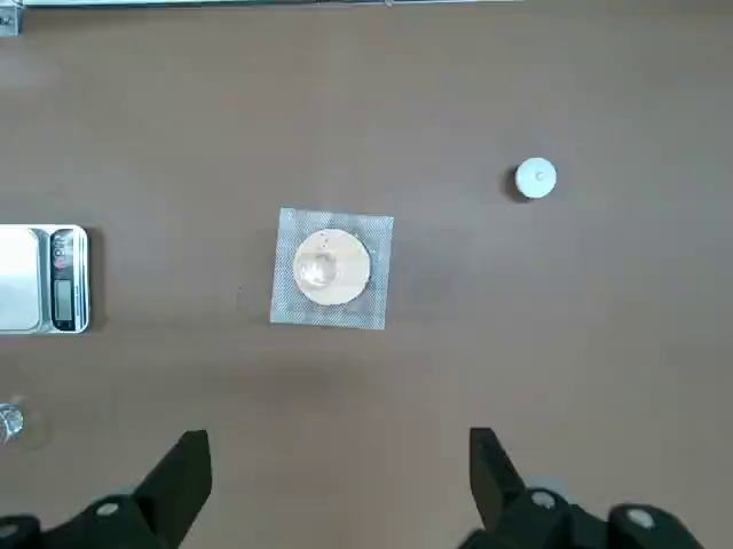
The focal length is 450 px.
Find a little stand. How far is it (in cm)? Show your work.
Location: (332, 268)
Opposite edges: (292, 267), (370, 267)
Size in the image = 370 − 292 = 78 px
True size ≈ 8.4 cm
Distance from the camera = focal length × true size / size in the image = 450 × 8.4 / 78 = 48.5 cm
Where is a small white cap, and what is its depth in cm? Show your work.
Location: (536, 178)
Opposite edges: (514, 177), (556, 177)
Size in the image = 556 − 514 = 42 px
True size ≈ 5.2 cm
Distance from the camera = focal length × true size / size in the image = 450 × 5.2 / 42 = 55.7 cm
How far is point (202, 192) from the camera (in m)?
0.61
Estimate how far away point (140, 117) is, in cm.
60.8
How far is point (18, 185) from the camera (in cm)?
61.7
